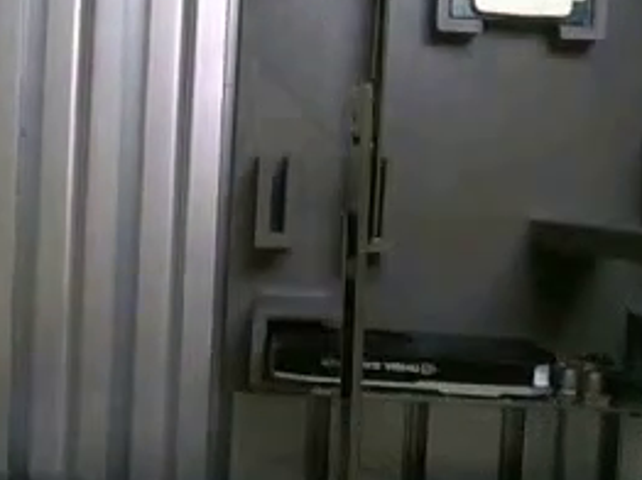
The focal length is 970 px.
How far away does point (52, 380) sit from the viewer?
37.3 centimetres

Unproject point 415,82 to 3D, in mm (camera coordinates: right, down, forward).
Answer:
(36, -61, 376)

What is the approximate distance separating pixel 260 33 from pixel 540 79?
11.0 centimetres

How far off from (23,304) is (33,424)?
4.7 cm

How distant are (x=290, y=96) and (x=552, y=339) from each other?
0.140m

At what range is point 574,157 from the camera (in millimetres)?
384

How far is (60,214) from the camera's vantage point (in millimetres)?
371

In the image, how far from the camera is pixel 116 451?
1.233 ft

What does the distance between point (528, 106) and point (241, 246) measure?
0.407 feet

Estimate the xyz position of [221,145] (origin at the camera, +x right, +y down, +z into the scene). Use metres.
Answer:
(-0.039, -0.037, 0.379)

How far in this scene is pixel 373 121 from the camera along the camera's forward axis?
368 millimetres

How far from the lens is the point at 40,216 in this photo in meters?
0.370

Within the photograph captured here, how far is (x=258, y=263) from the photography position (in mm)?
374

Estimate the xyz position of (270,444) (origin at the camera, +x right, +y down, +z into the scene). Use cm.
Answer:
(-2.0, 8.1, 38.2)

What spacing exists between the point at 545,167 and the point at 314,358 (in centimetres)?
13.4

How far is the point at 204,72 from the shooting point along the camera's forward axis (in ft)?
1.231

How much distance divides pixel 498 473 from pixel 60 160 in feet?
0.706

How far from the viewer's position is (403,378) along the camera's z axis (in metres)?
0.307
